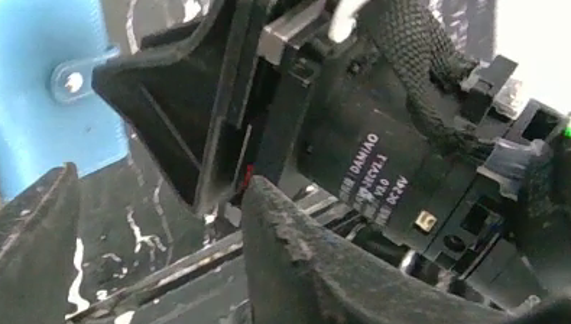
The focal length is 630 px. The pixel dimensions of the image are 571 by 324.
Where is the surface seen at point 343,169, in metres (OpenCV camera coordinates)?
(0.016, 0.002, 0.195)

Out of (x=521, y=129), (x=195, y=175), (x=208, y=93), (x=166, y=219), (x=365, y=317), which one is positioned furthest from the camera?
(x=166, y=219)

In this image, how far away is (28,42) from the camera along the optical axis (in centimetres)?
27.9

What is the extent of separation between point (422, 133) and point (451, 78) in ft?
0.06

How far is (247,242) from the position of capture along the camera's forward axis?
142 mm

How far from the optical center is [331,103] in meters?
0.19

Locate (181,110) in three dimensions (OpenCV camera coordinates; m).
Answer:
(-0.038, -0.019, 0.224)

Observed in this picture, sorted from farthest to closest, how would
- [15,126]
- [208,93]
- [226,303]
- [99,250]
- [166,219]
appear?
[226,303], [166,219], [99,250], [15,126], [208,93]

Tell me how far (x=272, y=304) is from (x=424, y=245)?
3.44 inches

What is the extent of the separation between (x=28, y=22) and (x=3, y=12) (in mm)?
13

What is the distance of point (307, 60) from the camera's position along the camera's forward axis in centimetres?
17.0

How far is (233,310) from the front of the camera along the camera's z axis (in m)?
0.47

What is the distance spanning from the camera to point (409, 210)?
0.619ft

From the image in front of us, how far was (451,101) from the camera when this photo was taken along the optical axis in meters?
0.18

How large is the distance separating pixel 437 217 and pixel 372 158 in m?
0.02

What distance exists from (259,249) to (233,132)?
0.08m

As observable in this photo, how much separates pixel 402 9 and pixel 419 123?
0.03 metres

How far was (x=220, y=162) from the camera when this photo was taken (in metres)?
0.21

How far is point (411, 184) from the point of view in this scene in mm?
185

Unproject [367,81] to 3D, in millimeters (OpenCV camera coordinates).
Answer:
(23, -23, 186)

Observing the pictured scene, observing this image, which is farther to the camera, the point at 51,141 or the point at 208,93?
the point at 51,141

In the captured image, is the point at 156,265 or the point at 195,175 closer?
the point at 195,175

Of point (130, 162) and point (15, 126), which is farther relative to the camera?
point (130, 162)
